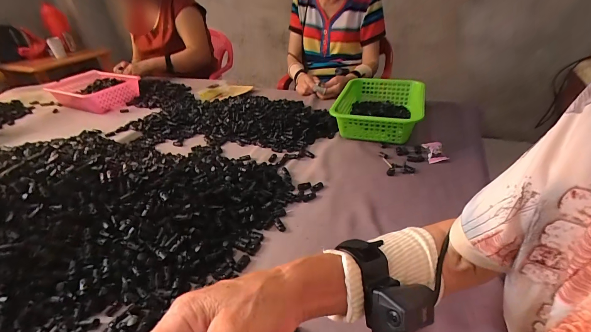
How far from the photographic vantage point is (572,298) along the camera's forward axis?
21.5 cm

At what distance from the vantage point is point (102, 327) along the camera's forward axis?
15.37 inches

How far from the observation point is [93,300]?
1.335 ft

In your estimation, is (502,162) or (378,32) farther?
(502,162)

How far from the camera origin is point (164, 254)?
43.8cm

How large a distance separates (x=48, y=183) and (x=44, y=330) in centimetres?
22.0

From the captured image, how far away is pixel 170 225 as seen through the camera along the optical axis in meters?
0.473

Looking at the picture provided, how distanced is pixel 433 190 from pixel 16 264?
0.699 meters

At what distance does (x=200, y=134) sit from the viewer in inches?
33.45

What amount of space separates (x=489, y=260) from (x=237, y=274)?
328 mm

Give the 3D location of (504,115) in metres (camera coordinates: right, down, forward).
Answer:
(1.007, -0.245, 1.411)

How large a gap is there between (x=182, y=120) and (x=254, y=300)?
31.45 inches

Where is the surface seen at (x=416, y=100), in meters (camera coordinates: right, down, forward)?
(0.353, -0.191, 0.855)

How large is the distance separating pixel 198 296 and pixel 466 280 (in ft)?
0.898

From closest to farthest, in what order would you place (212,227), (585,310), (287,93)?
(585,310)
(212,227)
(287,93)

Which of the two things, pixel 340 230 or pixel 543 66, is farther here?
pixel 543 66

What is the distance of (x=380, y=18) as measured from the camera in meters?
1.186

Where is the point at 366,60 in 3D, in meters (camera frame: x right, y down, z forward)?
(0.292, -0.433, 1.200)

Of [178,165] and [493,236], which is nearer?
[493,236]

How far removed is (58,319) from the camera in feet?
1.274

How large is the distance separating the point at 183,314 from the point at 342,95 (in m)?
0.734

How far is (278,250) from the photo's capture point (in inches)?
19.25

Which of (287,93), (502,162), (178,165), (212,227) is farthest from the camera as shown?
(502,162)
